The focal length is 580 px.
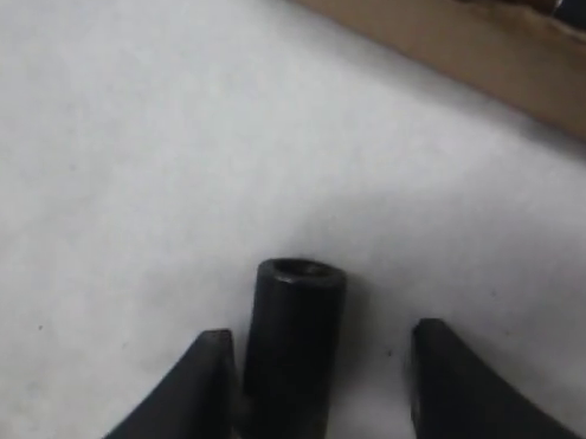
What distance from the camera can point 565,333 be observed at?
0.116 meters

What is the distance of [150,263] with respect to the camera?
12.3cm

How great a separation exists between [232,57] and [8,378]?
83 millimetres

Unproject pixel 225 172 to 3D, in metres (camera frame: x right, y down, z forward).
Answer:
(-0.014, -0.010, 0.118)

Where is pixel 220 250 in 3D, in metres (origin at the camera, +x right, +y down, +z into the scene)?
(-0.015, 0.006, 0.121)

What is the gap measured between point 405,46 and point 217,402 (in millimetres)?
69

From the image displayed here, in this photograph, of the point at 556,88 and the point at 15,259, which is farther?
the point at 15,259

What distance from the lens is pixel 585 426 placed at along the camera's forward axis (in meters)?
0.118

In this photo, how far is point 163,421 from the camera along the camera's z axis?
0.085m

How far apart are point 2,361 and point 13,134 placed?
0.049 meters

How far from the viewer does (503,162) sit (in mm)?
112

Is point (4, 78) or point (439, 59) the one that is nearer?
point (439, 59)

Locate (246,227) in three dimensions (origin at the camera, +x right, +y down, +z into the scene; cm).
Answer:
(-0.9, 0.2, 12.0)

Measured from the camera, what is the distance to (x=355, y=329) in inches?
4.75

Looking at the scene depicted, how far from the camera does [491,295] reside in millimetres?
117

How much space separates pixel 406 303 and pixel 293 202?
0.101ft

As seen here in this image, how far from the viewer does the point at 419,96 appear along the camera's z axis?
112 mm

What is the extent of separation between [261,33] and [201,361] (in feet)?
0.205

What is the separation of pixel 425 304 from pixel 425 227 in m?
0.016

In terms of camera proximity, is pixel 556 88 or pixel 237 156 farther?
pixel 237 156

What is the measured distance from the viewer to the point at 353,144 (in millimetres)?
115
